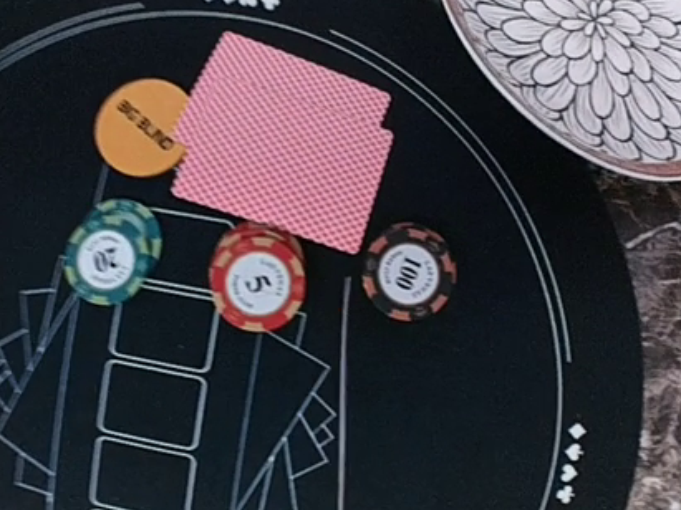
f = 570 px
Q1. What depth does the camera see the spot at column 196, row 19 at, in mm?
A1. 267

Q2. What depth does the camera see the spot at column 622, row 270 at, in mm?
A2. 271

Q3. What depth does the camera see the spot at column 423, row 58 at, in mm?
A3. 277

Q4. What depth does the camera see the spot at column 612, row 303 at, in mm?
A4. 268

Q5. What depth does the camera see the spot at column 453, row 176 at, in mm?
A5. 269

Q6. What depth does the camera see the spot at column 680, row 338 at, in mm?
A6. 273

